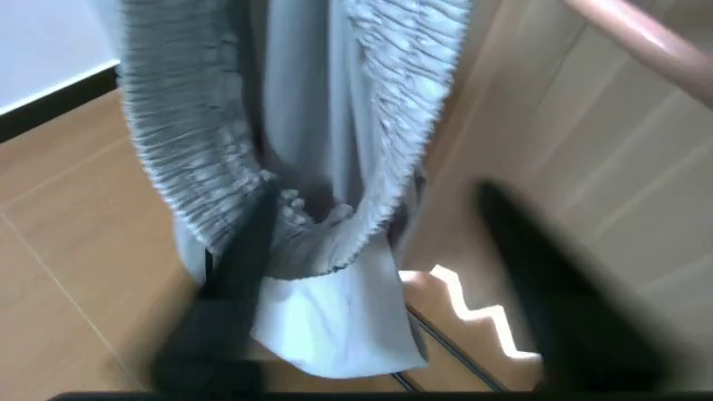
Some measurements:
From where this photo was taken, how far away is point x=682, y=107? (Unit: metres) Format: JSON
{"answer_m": 0.424}

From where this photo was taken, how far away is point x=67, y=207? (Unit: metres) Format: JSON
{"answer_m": 1.147}

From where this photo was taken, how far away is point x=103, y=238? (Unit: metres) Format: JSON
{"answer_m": 1.102}

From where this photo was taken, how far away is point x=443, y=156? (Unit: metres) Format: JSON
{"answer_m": 0.700}

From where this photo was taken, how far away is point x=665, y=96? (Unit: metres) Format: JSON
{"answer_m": 0.425}

